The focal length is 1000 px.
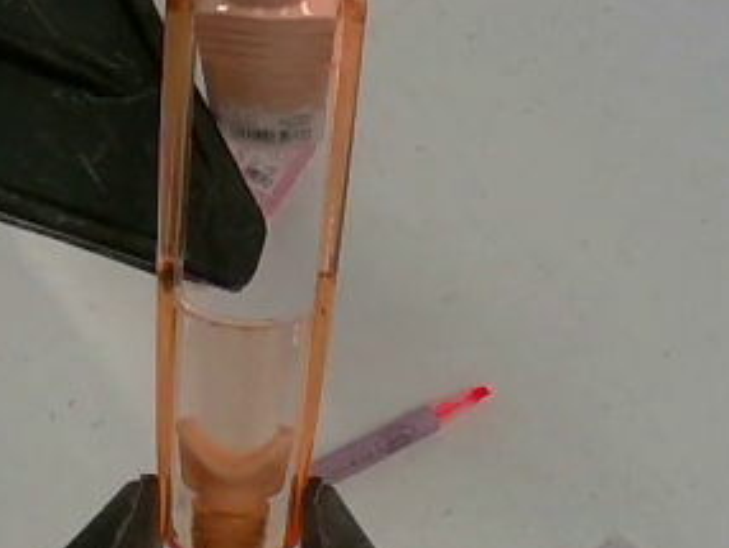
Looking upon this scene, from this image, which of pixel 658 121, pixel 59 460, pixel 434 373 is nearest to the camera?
pixel 59 460

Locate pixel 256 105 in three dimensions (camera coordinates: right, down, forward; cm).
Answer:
(-1.4, -2.2, 13.4)

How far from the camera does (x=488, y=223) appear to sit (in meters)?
0.44

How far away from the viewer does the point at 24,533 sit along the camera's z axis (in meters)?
0.36

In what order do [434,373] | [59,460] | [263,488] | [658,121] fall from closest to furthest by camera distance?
[263,488] < [59,460] < [434,373] < [658,121]

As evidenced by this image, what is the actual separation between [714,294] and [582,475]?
102 mm

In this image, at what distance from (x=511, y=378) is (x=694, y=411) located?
0.08 meters

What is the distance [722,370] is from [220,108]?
339 millimetres

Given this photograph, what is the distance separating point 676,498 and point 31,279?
27.2cm

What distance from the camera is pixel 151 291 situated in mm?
403

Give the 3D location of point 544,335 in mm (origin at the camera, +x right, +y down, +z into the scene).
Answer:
(73, 26, 419)

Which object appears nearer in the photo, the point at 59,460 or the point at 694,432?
the point at 59,460

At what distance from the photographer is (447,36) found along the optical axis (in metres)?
0.47

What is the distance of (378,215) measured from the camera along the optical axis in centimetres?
43.0

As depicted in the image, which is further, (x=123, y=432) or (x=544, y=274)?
(x=544, y=274)

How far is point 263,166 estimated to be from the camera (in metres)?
0.14

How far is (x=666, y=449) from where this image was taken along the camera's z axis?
40.6 centimetres

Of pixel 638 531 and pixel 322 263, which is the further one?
pixel 638 531

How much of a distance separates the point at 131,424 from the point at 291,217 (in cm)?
26.3

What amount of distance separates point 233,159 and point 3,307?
284 millimetres

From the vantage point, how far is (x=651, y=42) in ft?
1.59

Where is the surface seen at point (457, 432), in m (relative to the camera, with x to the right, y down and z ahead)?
(0.036, 0.063, 0.397)

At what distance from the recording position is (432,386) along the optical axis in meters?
0.40
